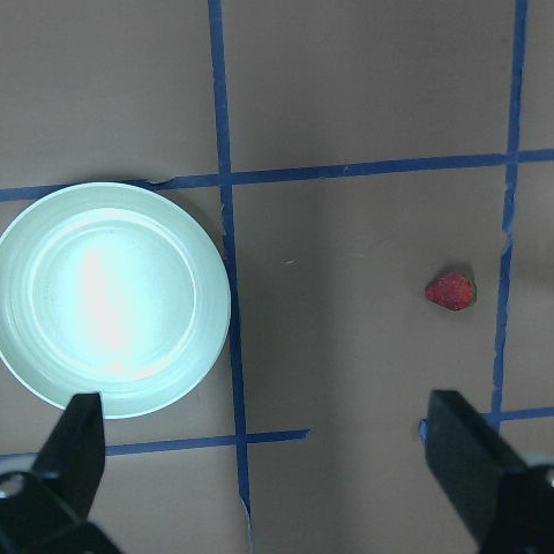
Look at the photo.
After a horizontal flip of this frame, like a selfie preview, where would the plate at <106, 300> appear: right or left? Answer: right
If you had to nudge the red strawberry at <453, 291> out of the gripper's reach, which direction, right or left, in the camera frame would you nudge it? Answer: right
